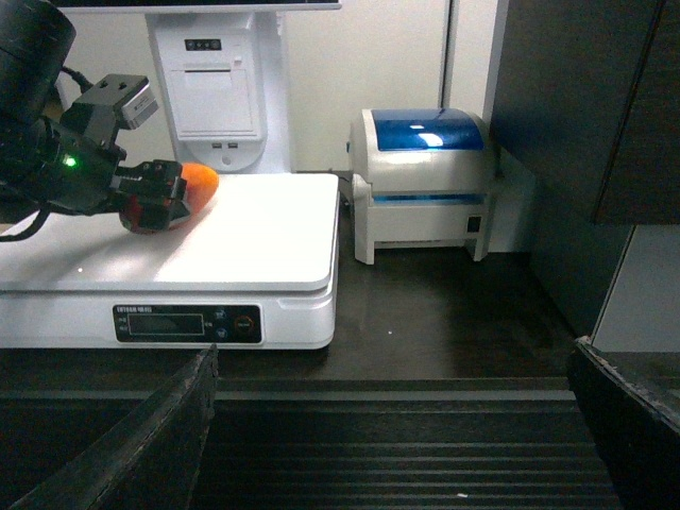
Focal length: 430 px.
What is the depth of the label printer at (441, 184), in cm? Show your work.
Actual span ≈ 16.4 cm
Edges: (352, 187), (490, 183)
Span in pixels = √((490 − 352)² + (187 − 183)²) = 138 px
Distance from the camera = focal length × actual span / span in pixels = 430 × 16.4 / 138 = 51.1 cm
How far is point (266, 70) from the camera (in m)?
0.61
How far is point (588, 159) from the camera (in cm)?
28.9
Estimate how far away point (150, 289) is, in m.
0.37
